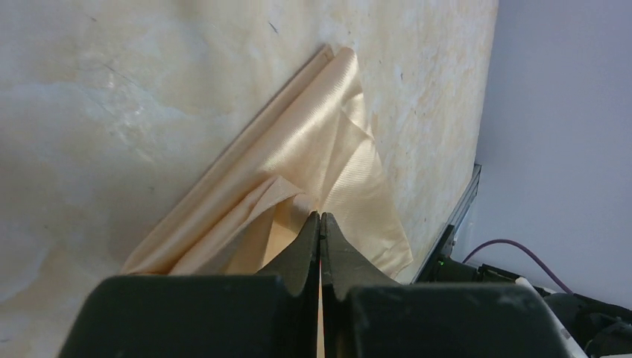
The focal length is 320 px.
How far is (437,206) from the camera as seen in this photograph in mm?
487

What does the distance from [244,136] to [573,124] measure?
668mm

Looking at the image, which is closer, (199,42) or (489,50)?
(199,42)

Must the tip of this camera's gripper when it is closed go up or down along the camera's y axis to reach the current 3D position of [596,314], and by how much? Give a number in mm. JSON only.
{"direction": "down", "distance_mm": 92}

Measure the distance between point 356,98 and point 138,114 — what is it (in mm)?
133

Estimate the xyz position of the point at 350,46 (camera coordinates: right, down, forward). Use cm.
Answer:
(1.8, -8.3, 20.2)

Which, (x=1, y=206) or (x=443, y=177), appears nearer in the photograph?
(x=1, y=206)

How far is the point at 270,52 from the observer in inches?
5.90

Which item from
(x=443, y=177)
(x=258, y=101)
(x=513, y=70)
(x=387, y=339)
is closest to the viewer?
(x=387, y=339)

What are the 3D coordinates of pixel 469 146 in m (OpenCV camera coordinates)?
(0.269, -0.059, 0.582)

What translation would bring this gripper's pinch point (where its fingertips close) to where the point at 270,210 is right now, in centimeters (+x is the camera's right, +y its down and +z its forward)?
(-2.4, -0.4, 0.5)

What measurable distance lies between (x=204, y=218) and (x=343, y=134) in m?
0.106

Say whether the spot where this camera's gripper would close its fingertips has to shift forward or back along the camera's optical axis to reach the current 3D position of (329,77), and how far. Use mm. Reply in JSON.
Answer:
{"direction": "forward", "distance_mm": 31}

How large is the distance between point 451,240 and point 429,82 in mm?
350

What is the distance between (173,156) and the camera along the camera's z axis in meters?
0.122

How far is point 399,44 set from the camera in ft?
0.844

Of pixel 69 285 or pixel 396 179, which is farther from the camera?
pixel 396 179

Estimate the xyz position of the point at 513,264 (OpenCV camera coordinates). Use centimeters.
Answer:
(48.0, 21.3, 79.6)

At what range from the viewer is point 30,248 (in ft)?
0.304

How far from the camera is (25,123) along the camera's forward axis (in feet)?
0.280

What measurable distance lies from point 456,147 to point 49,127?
1.638ft

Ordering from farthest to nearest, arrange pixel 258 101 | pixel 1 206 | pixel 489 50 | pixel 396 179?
pixel 489 50 > pixel 396 179 > pixel 258 101 > pixel 1 206

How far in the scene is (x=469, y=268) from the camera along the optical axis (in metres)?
0.494

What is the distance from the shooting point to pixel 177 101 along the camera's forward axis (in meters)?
0.118

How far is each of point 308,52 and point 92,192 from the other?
0.119 meters

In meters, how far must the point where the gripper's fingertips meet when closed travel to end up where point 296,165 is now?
0.039

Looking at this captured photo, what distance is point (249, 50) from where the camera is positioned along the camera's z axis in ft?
0.458
